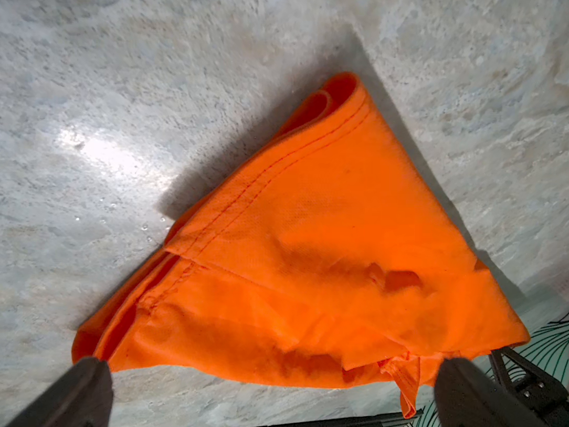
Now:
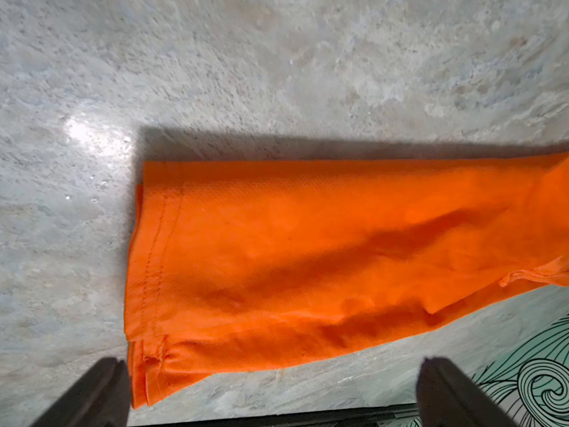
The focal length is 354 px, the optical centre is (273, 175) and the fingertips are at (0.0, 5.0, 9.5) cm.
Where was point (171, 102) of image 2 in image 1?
[180, 130]
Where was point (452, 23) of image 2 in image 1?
[440, 59]
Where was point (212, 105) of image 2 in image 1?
[218, 132]
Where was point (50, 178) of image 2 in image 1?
[61, 201]
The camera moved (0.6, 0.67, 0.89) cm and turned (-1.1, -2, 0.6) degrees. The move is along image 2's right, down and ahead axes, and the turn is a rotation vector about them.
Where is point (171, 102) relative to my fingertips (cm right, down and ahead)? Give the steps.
Match in image 1: (180, 130)
Lens distortion: small, but non-square pixels can throw off triangulation
Depth by eye ~ 13.4 cm
Right of the camera ~ -3.9 cm
Down from the camera ~ -2.6 cm
From the fingertips = (right, down, depth) - fingertips = (-3.9, -2.6, 13.4) - (0.0, 5.0, 9.5) = (-3.9, -7.6, 3.9) cm
Between the fingers? no
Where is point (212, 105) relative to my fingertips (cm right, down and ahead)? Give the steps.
Match in image 1: (218, 132)
Lens distortion: small, but non-square pixels can throw off triangulation
Depth by eye ~ 14.1 cm
Right of the camera ~ -2.4 cm
Down from the camera ~ -2.6 cm
From the fingertips = (right, down, depth) - fingertips = (-2.4, -2.6, 14.1) - (0.0, 5.0, 9.5) = (-2.4, -7.6, 4.6) cm
Between the fingers? no
